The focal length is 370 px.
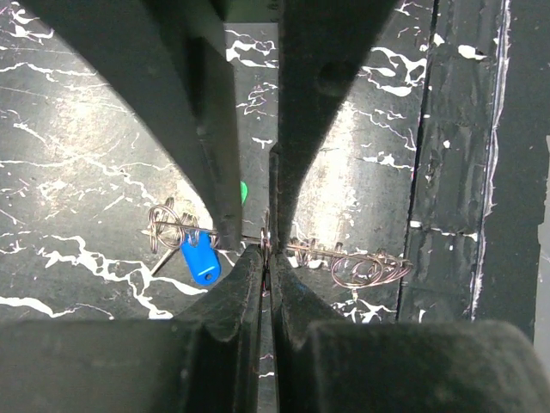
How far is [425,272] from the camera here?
12.29 inches

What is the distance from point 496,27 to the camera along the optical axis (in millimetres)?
343

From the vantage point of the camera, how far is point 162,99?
0.256 feet

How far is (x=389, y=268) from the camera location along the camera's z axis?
1.003ft

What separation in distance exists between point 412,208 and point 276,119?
0.139m

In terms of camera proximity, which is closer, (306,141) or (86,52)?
(86,52)

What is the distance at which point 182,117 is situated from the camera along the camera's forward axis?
0.083 metres

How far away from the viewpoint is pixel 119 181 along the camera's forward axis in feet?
0.960

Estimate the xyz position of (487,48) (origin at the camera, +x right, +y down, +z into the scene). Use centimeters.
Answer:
(19.5, -14.4, 34.0)

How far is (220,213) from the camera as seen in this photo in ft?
0.388

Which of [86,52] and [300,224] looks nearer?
[86,52]

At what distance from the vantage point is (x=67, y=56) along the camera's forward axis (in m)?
0.300

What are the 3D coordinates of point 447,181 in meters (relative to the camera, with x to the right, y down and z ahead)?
(0.150, -0.022, 0.323)

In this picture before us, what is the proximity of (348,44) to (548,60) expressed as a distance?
0.384 m

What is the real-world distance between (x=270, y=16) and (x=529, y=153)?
1.008 feet

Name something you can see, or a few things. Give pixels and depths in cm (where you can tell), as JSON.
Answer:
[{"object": "thin wire keyring", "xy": [318, 255]}, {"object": "blue key", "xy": [198, 259], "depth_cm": 29.0}]

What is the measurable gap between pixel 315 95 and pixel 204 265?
0.765ft
